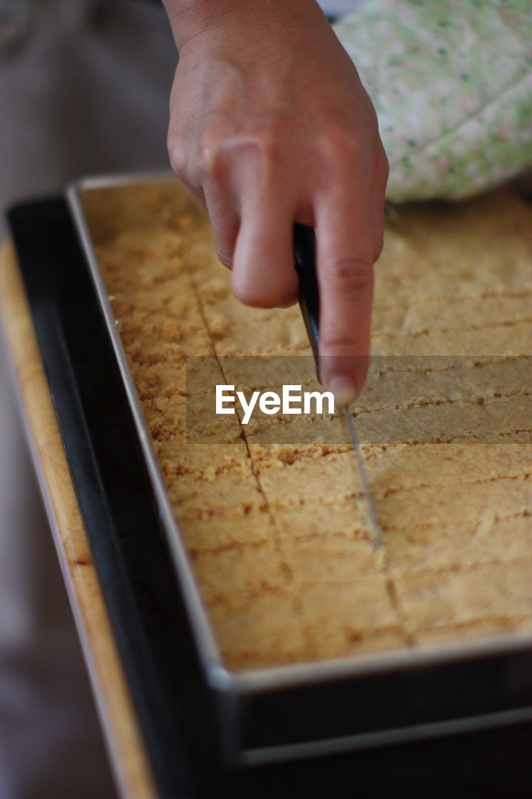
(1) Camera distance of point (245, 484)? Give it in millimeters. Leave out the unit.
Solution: 465
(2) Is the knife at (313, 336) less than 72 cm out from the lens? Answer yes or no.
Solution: Yes
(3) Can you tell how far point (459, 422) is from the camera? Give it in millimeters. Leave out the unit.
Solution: 500
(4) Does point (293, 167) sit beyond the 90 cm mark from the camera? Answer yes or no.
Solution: No
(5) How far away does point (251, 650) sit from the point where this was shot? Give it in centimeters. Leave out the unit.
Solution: 40
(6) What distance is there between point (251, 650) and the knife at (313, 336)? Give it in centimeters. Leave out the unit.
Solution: 12
